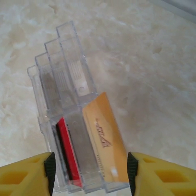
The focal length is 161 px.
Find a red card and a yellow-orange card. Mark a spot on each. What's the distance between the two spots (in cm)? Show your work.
Red card: pixel (67, 151), depth ≈ 19.6 cm
Yellow-orange card: pixel (105, 136), depth ≈ 16.8 cm
Difference in the image plane ≈ 5.0 cm
Depth difference = 19.6 − 16.8 = 2.8 cm
Distance = √(difference in the image plane² + depth difference²) = √(5.0² + 2.8²) = 5.7 cm
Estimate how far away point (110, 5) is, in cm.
31.9
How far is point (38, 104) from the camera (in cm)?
28.3
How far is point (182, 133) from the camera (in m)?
0.25
